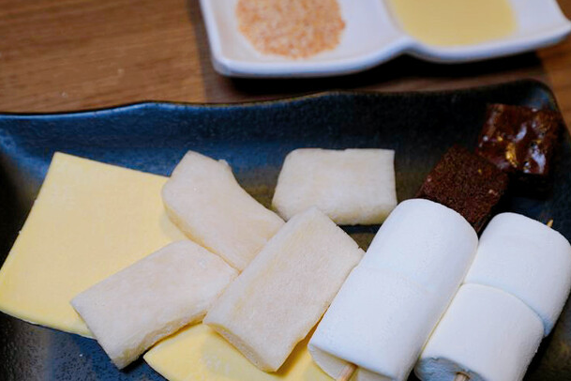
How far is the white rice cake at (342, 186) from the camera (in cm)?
24.6
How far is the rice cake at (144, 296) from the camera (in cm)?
22.5
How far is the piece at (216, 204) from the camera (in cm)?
24.1
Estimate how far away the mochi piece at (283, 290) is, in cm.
22.1
